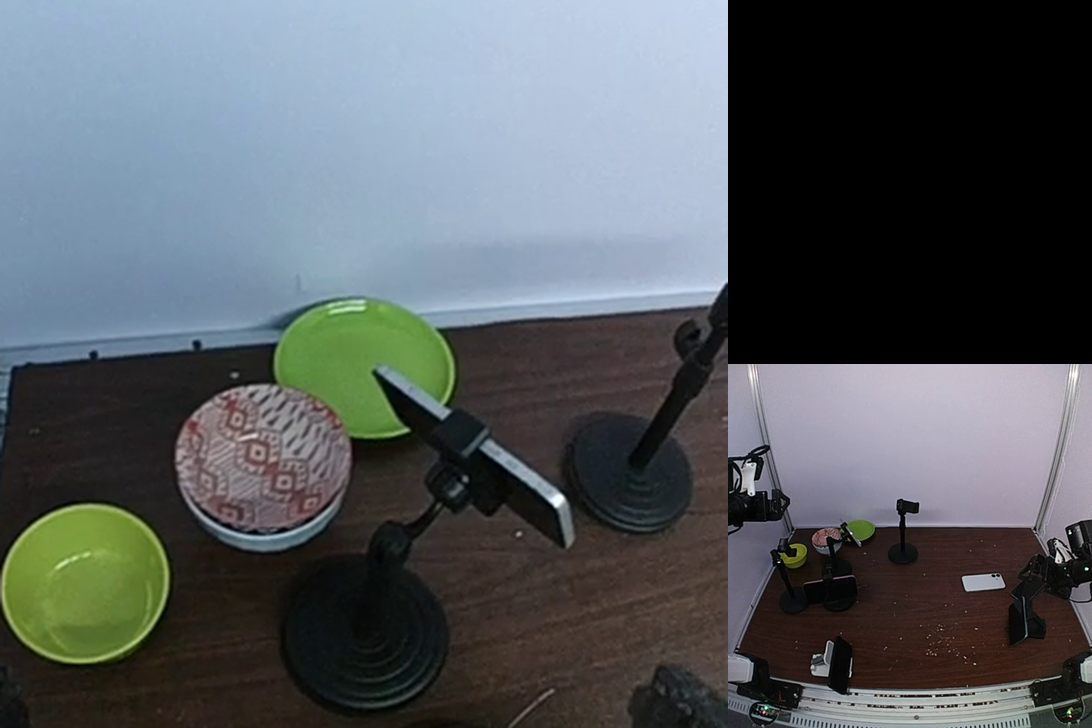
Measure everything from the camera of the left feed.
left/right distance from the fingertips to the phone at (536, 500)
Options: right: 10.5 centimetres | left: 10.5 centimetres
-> right: 10.5 centimetres
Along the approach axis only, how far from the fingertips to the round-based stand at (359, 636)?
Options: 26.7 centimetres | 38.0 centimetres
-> 26.7 centimetres
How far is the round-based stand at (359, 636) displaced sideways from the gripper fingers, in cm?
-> right: 1.9 centimetres
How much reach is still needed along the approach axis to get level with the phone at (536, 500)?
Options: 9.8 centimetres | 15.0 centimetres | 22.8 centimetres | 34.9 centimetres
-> 22.8 centimetres
